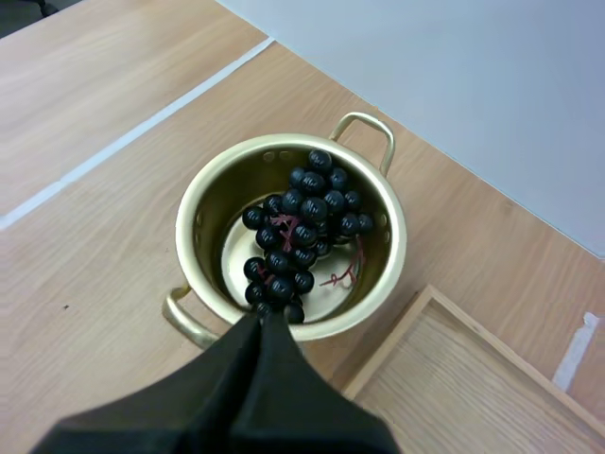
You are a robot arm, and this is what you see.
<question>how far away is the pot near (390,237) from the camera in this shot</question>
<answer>Estimated at 10.3 inches.</answer>
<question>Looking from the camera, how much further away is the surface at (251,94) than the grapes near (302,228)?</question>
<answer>5.3 inches behind.</answer>
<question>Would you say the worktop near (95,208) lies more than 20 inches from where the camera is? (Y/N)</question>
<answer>N</answer>
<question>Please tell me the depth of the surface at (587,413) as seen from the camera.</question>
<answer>It's about 10.3 inches away.</answer>
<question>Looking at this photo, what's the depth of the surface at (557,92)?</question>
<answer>Roughly 10.7 inches from the viewpoint.</answer>
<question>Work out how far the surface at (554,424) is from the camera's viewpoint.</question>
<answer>It's 10.7 inches away.</answer>
